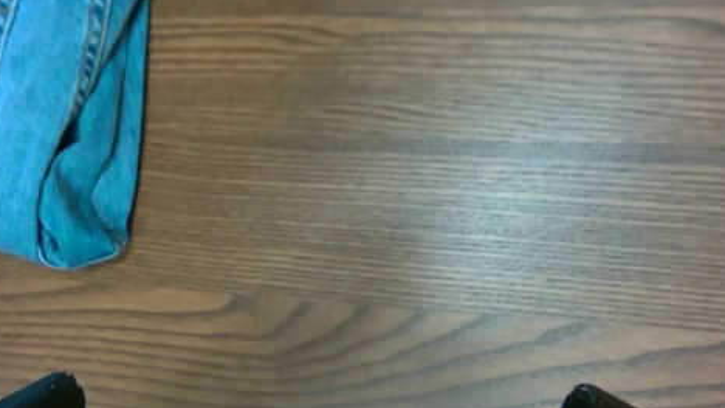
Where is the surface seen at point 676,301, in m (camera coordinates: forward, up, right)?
(0.253, -0.048, 0.152)

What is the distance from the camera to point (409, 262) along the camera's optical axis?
0.27m

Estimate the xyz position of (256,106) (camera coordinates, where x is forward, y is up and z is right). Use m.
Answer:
(0.284, 0.055, -0.060)

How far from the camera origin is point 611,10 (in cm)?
27.4

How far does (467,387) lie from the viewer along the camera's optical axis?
256 mm

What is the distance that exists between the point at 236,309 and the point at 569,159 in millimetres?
193

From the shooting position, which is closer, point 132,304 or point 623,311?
point 623,311

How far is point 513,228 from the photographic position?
26.4 cm

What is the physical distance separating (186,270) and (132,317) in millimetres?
42

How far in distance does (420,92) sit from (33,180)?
0.680ft

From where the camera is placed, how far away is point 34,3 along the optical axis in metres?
0.25

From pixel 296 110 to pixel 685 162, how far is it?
20.0 centimetres

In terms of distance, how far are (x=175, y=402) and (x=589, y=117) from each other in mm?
268

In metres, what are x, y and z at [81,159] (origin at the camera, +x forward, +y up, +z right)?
(0.256, 0.024, -0.149)

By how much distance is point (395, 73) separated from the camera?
0.28 metres

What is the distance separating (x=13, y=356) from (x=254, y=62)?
22.5 centimetres

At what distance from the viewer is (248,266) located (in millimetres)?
273

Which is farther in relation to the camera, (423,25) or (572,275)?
(423,25)

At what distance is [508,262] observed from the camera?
26.2 cm

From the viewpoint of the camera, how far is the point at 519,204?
0.870ft
